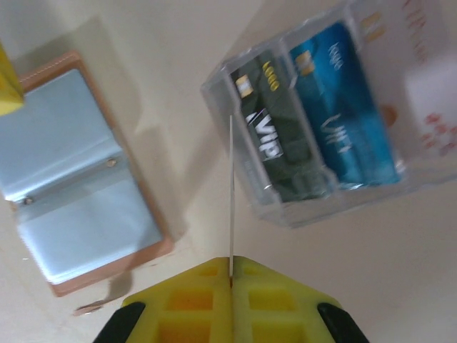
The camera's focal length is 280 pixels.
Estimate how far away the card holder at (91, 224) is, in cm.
20.1
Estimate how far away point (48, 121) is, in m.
0.194
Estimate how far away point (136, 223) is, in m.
0.202
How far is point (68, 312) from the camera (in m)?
0.225
